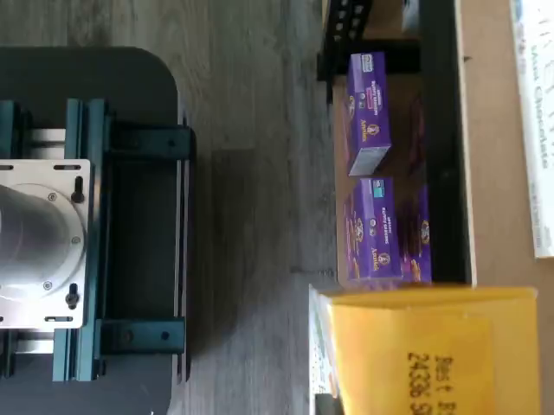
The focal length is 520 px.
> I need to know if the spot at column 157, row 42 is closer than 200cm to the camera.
Yes.
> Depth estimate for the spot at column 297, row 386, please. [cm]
Approximately 95.5cm.
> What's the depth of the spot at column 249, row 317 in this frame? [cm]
Approximately 97.6cm.
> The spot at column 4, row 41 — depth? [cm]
Approximately 106.7cm.
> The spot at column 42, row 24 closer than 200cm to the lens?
Yes.
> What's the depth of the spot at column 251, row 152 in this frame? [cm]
Approximately 102.5cm.
